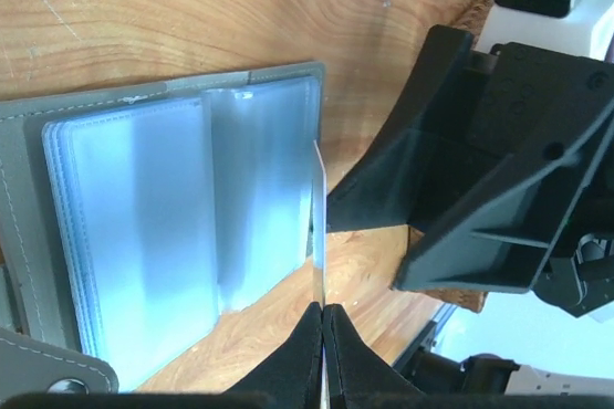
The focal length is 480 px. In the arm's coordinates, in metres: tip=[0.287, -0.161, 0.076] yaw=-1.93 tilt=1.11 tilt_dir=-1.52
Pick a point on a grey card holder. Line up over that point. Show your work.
Grey card holder: pixel (18, 341)
Spot straight below the gripper: (185, 256)
Error right in the picture ≈ -0.066 m
Error up in the picture ≈ 0.014 m (measured parallel to the ground, though from here the point appears below the landing spot)
Picture right, in the arm's axes = (cos(yaw), sin(yaw)) = (cos(-1.93), sin(-1.93)) = (-0.352, -0.936)
Picture up, in the arm's axes = (-sin(yaw), cos(yaw)) = (0.936, -0.352)
Move = error right × picture right + error up × picture up = -0.066 × (-0.352, -0.936) + 0.014 × (0.936, -0.352) = (0.036, 0.057) m
Goal = tip + move = (0.287, -0.161) + (0.036, 0.057) = (0.323, -0.104) m
Distance to move = √(0.036² + 0.057²) = 0.067 m
Lined up already (within 0.02 m)? 0.067 ≥ 0.02, so no
